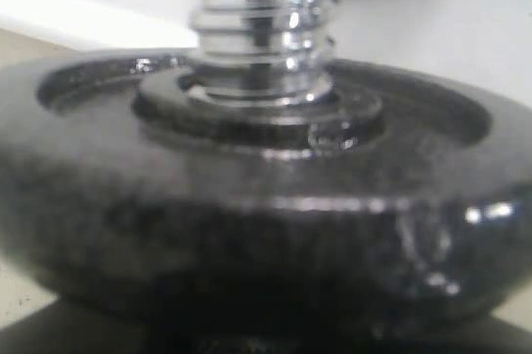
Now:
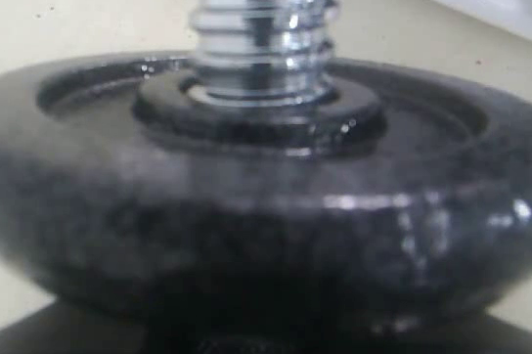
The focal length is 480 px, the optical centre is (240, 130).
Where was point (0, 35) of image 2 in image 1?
out of view
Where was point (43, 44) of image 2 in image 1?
out of view
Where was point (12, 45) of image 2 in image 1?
out of view
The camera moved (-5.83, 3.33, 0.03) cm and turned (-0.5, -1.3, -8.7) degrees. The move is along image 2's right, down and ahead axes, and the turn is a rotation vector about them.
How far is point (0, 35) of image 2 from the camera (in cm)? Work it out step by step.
Match in image 1: out of view, so can't triangulate
Depth ≈ 20.1 cm
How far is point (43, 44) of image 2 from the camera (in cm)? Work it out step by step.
Match in image 1: out of view, so can't triangulate
Depth ≈ 19.9 cm
